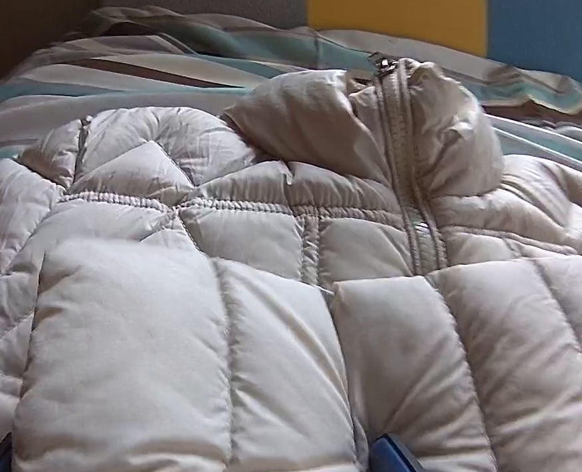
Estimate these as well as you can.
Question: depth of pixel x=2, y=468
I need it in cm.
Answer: 6.5 centimetres.

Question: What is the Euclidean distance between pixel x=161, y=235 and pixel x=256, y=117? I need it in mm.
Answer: 91 millimetres.

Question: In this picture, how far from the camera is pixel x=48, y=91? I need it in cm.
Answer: 40.1 centimetres.

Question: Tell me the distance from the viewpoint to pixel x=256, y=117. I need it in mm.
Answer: 205 millimetres.

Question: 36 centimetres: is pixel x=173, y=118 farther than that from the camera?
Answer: Nope.

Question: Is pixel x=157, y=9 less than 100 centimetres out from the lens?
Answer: Yep.

